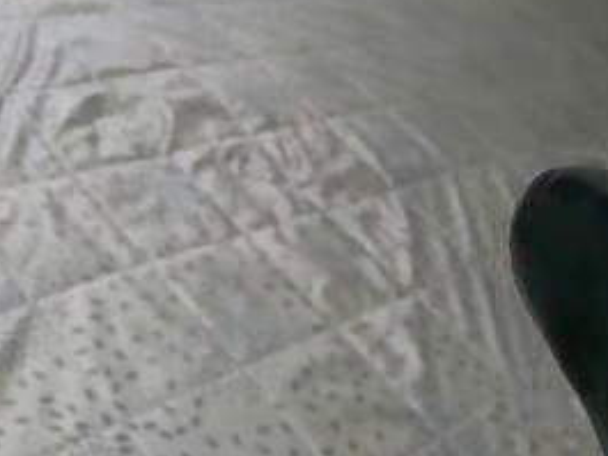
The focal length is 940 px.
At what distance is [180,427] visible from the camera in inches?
21.93

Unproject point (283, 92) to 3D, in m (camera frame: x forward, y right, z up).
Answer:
(0.889, -0.020, 0.129)

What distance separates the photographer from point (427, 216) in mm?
841

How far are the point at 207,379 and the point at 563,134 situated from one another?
660 millimetres

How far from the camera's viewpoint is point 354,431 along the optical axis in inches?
24.37

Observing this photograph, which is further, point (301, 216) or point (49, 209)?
point (301, 216)

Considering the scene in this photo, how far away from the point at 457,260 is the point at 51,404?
15.83 inches

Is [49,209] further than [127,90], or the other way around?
[127,90]

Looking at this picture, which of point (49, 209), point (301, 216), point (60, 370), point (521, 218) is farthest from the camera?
point (301, 216)

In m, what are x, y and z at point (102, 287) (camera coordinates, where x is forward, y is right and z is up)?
(0.606, -0.131, -0.039)

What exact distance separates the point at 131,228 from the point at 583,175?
57.8 centimetres

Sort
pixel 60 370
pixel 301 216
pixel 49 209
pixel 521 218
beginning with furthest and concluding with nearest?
pixel 301 216
pixel 49 209
pixel 60 370
pixel 521 218

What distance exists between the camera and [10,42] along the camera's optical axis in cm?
74.9

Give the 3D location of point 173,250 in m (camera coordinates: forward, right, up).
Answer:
(0.661, -0.092, -0.016)

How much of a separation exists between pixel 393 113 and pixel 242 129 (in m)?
0.205

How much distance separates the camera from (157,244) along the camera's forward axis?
0.659 metres

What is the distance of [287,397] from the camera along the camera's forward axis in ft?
2.012

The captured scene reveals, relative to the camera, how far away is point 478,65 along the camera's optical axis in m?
1.149

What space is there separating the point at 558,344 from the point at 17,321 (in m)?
0.495

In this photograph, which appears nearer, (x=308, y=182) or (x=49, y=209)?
(x=49, y=209)

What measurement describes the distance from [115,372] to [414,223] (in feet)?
1.134

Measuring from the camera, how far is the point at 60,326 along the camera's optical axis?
1.863 feet

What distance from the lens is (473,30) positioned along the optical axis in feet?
4.042
